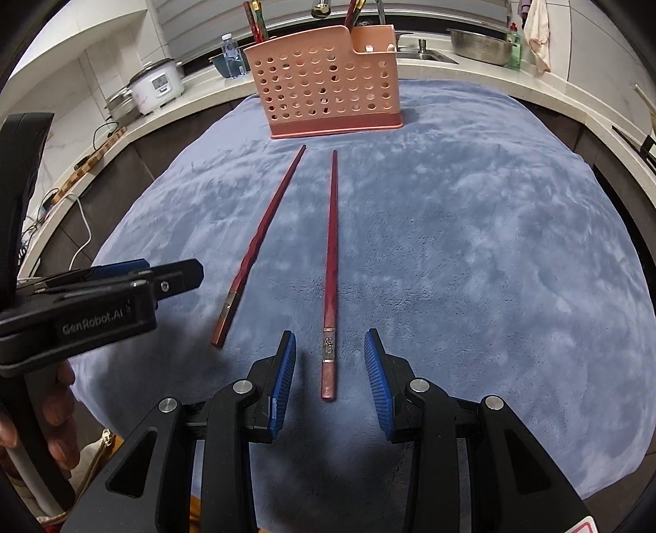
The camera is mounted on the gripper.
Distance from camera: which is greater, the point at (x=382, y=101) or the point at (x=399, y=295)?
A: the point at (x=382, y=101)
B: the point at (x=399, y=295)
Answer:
A
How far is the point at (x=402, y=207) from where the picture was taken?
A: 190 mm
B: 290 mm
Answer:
A
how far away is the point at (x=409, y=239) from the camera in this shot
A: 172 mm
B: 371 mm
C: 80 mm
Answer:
A
